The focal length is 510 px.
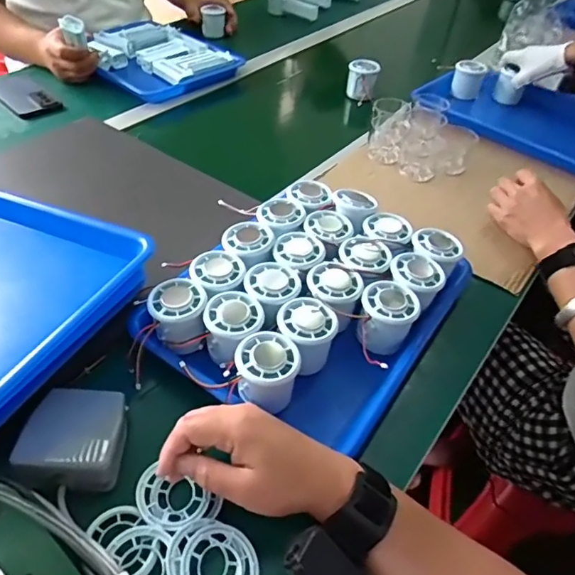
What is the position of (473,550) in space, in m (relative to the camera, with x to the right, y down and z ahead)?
(0.136, 0.194, 0.397)

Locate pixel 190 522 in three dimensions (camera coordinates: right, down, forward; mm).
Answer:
(-74, 177, 389)

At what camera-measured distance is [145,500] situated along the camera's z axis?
1.310 ft

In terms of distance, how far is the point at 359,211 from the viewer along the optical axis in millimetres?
608

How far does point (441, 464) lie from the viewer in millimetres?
1197

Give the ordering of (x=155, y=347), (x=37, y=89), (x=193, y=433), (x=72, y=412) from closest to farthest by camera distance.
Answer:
(x=193, y=433), (x=72, y=412), (x=155, y=347), (x=37, y=89)

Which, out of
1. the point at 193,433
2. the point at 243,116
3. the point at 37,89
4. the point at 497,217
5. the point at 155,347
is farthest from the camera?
the point at 243,116

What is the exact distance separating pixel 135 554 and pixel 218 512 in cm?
6.6

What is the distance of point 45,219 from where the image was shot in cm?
55.3

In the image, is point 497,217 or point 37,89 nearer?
point 497,217

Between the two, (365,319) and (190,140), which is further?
(190,140)

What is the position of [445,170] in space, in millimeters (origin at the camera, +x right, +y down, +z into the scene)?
(242, -182, 799)

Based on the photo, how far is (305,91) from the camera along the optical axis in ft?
6.633

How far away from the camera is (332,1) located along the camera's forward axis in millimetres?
1323

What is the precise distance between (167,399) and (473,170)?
594mm

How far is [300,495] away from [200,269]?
9.69 inches

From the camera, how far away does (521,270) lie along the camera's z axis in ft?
2.093

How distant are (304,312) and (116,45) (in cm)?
82.9

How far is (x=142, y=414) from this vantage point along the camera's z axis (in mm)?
475

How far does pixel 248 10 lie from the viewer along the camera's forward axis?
1.415 m

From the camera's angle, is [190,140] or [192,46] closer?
[192,46]

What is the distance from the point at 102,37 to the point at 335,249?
829mm

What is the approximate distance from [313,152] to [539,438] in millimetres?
1531
